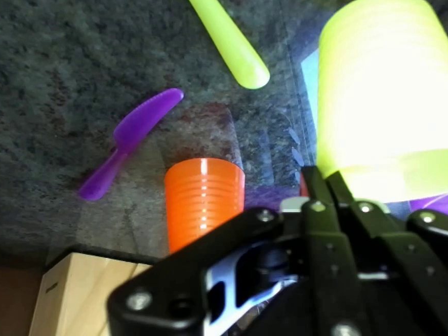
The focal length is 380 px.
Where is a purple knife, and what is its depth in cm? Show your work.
Pixel: (133, 130)
Edges: (114, 129), (136, 147)
Size in pixels = sqrt((136 - 114)**2 + (147 - 129)**2) = 28 px
Physical size ~ 2.3 cm
Distance from the camera = focal length * physical size / size in pixels = 380 * 2.3 / 28 = 31.2 cm
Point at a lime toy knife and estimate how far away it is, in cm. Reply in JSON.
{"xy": [222, 30], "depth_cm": 21.7}
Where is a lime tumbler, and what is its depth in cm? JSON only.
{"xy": [396, 85], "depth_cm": 14.4}
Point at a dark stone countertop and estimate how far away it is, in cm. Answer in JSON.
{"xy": [22, 65], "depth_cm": 23.5}
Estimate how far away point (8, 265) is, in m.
0.51
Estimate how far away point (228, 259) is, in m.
0.10
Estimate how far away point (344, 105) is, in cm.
15.5
